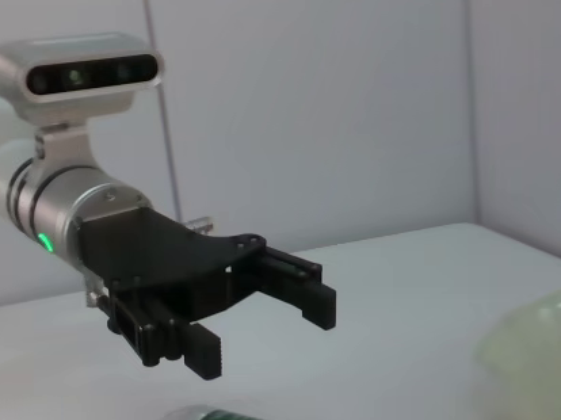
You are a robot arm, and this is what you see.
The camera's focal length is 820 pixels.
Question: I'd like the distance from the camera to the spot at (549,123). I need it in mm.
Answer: It's roughly 820 mm from the lens.

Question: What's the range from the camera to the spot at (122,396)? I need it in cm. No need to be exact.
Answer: It's about 61 cm away.

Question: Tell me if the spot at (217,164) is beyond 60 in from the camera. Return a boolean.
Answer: false

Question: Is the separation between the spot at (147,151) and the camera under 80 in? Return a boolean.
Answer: true

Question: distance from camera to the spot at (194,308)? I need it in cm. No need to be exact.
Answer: Its depth is about 38 cm.

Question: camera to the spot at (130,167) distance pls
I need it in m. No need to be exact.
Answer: It's 0.88 m away.

